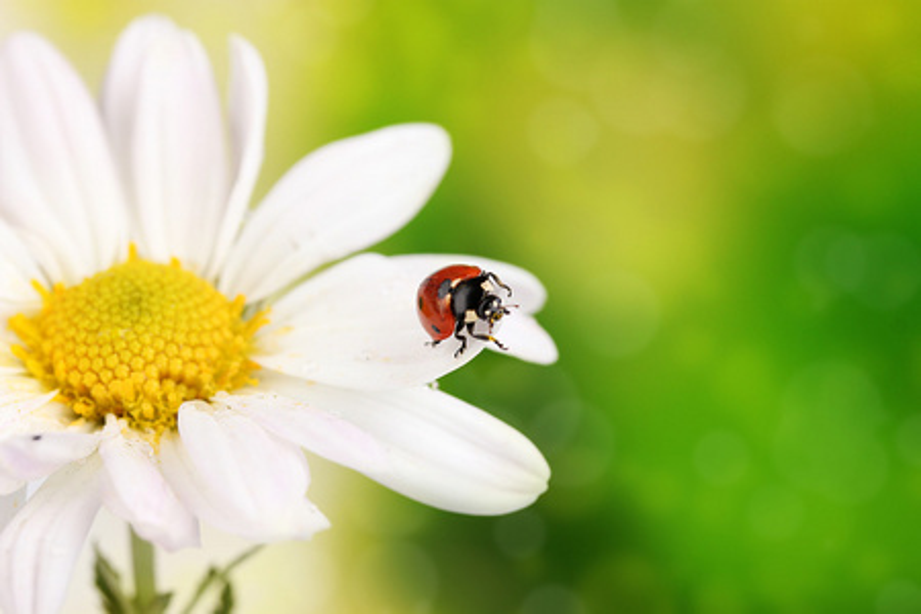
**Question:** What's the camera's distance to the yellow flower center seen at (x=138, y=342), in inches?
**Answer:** about 5.1in

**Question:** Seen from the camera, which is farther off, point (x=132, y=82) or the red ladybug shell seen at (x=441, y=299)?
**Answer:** point (x=132, y=82)

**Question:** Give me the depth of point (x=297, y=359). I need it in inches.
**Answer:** about 5.2in

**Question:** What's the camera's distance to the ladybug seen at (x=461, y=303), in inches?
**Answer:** about 4.8in

